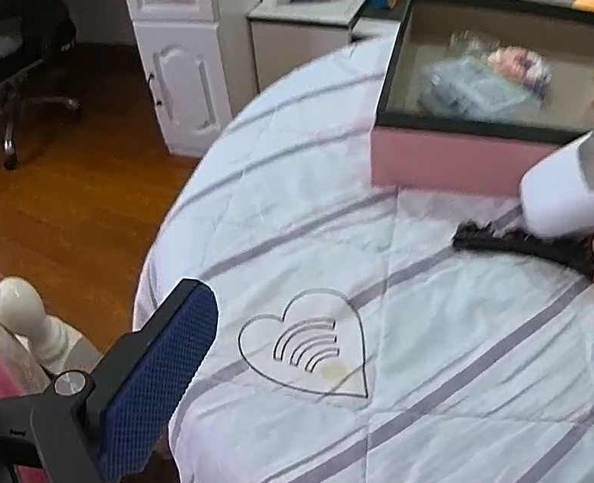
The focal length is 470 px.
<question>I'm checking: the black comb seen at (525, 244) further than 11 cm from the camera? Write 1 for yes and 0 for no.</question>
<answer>1</answer>
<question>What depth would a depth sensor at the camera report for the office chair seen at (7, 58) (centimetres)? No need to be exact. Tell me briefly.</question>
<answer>It's 136 cm away.</answer>
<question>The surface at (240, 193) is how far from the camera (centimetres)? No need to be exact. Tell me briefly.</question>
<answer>I'd estimate 32 cm.</answer>
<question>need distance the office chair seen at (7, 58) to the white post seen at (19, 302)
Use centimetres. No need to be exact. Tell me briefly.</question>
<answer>132 cm or so.</answer>
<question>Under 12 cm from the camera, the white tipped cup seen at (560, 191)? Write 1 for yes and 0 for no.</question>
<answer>0</answer>
